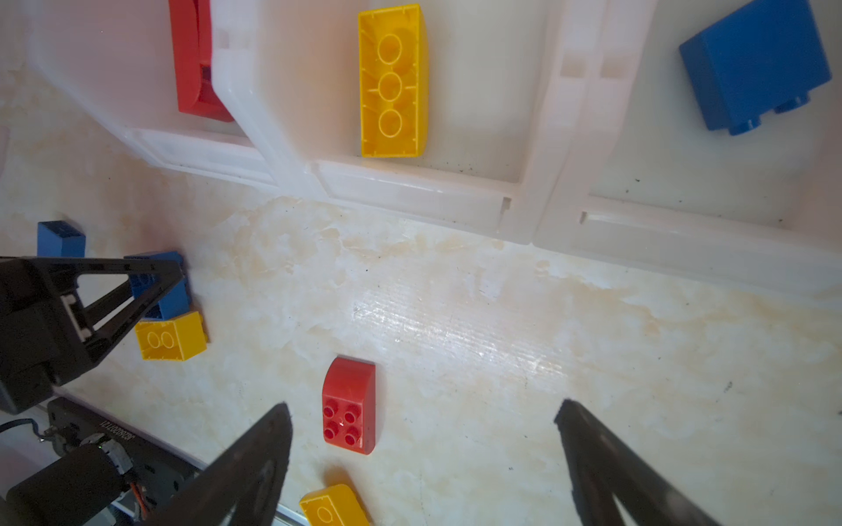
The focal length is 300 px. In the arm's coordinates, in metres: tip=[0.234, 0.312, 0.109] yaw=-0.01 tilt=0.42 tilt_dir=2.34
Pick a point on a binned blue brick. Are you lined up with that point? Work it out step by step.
Binned blue brick: at (757, 68)
Going straight down, the gripper lands at: (466, 311)
Error right in the picture ≈ 0.114 m
Error up in the picture ≈ 0.112 m
Picture right, in the arm's axes = (cos(yaw), sin(yaw)) = (cos(-0.01), sin(-0.01)) = (1.000, -0.010)
Picture up, in the arm's axes = (-sin(yaw), cos(yaw)) = (0.010, 1.000)
Move = error right × picture right + error up × picture up = 0.114 × (1.000, -0.010) + 0.112 × (0.010, 1.000) = (0.115, 0.111) m
Goal = tip + move = (0.234, 0.312) + (0.115, 0.111) = (0.349, 0.423) m
Length of the move = √(0.115² + 0.111²) = 0.160 m
Lined up (within 0.02 m)? 0.160 ≥ 0.02, so no
